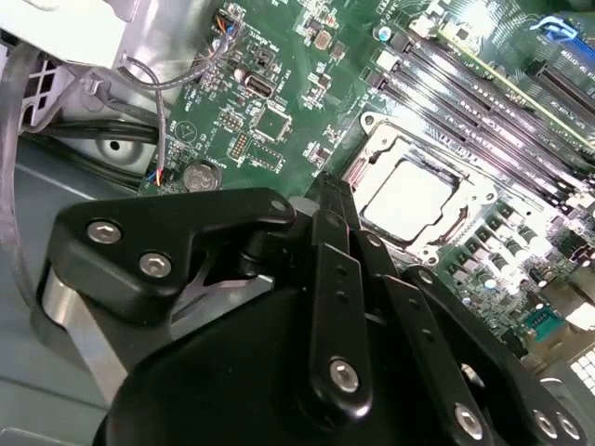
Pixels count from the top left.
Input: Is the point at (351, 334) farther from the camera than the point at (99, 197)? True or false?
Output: false
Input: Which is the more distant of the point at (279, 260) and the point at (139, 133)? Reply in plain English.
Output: I think the point at (139, 133).
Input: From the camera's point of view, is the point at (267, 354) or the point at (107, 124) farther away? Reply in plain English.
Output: The point at (107, 124) is farther.
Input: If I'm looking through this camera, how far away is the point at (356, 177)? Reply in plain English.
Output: 21.8 cm, roughly.
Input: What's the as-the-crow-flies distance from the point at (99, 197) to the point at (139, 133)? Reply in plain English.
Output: Around 4.6 cm, point to point.
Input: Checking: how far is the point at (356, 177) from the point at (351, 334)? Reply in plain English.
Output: Estimated: 15.3 cm.
